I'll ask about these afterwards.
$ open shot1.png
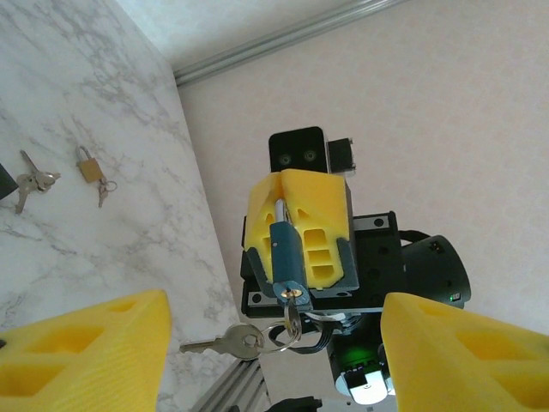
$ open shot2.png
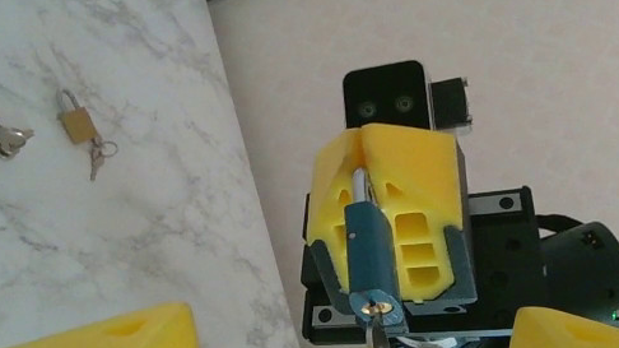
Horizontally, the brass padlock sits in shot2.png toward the left.
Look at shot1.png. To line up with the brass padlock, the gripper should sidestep left.
